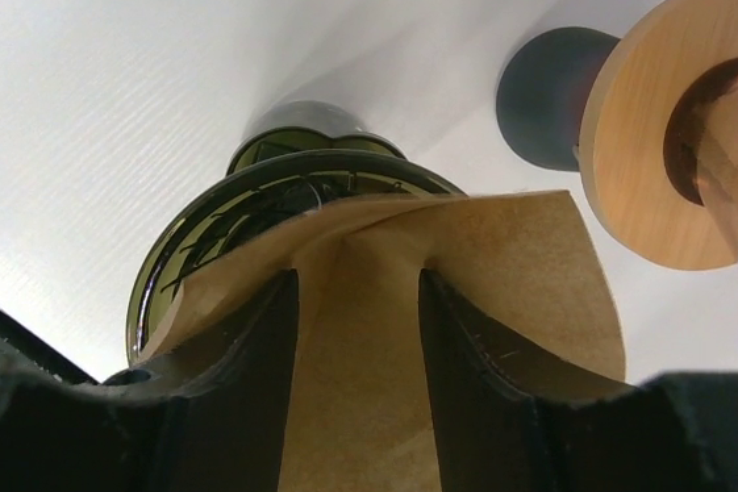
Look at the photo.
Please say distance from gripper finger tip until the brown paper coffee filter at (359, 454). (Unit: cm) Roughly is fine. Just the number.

5

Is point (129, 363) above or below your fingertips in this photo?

below

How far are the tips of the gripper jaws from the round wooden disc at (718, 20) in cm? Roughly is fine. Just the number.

17

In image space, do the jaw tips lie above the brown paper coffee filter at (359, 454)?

yes

